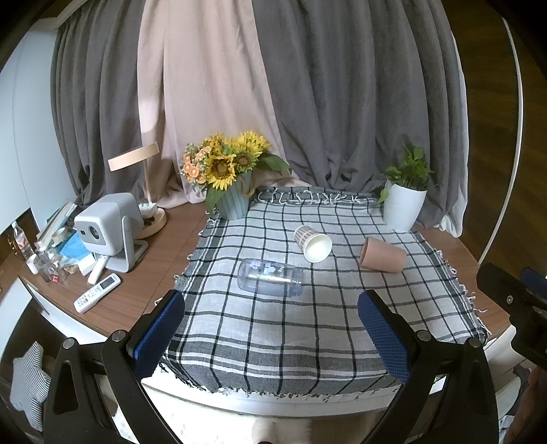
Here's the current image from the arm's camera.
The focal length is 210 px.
How much farther away does the spot at pixel 373,226 sit than the spot at pixel 350,343?
31 cm
Check if the spot at pixel 154,353 is closer to camera than the spot at pixel 341,131. True or false?
True
How far into the scene is the spot at pixel 316,178, counting from the camera?
74 cm
How far does the spot at pixel 399,239 lie from the point of view of this shot?
55 cm
What's the distance between the spot at pixel 316,178 and the spot at pixel 373,226?
27 cm
Straight-line distance, the spot at pixel 399,239 to the spot at pixel 231,78?
73 cm
